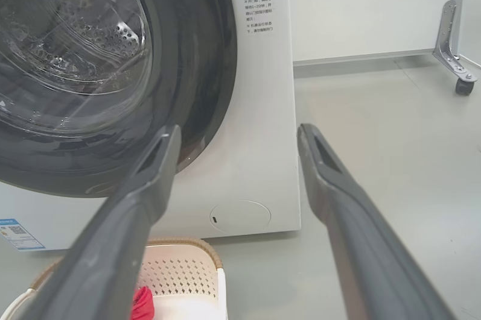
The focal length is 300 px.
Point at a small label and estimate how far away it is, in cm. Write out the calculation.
Pixel: (258, 1)
Edge pixels: (244, 12), (273, 10)
Size in the image = √((273 - 244)² + (12 - 10)²) = 29 px
Real size ≈ 3.1 cm
Distance = focal length · real size / size in the image = 300 · 3.1 / 29 = 32.1 cm
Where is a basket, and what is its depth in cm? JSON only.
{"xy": [183, 272], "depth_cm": 47.0}
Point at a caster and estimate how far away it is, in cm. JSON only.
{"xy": [464, 87], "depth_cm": 86.0}
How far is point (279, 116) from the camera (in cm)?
40.7
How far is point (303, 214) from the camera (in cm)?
61.6
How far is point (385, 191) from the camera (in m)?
0.639
